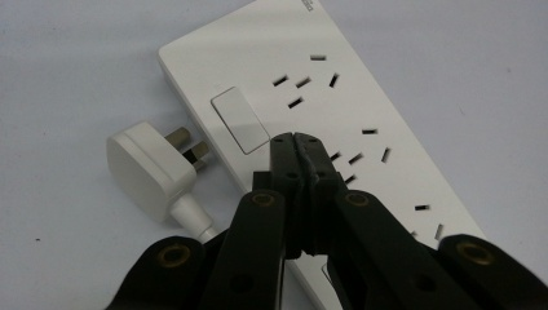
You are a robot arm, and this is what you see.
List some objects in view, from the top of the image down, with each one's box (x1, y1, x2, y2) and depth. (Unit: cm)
white power strip: [159, 0, 483, 309], 13.3 cm
white power plug: [107, 121, 217, 242], 10.5 cm

